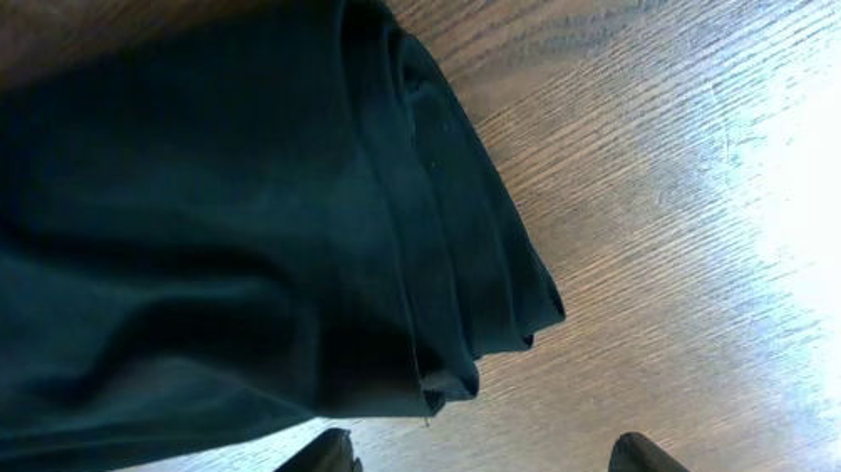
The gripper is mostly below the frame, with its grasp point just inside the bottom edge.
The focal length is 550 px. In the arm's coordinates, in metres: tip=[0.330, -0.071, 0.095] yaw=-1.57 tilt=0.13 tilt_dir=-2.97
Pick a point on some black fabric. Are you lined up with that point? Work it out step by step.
Black fabric: at (245, 263)
Going straight down, the gripper lands at: (476, 215)
Offset right in the image ≈ -0.075 m
Offset up in the image ≈ -0.014 m
Image right, in the arm's axes = (cos(yaw), sin(yaw)) = (cos(-1.57), sin(-1.57)) = (0.001, -1.000)
Image up, in the arm's axes = (-sin(yaw), cos(yaw)) = (1.000, 0.001)
Move = offset right * image right + offset up * image up = -0.075 * (0.001, -1.000) + (-0.014) * (1.000, 0.001) = (-0.014, 0.075) m
New position = tip + move = (0.330, -0.071) + (-0.014, 0.075) = (0.316, 0.004) m
Distance to move = sqrt((-0.014)^2 + 0.075^2) = 0.076 m
Lined up (within 0.02 m)? 0.076 >= 0.02, so no
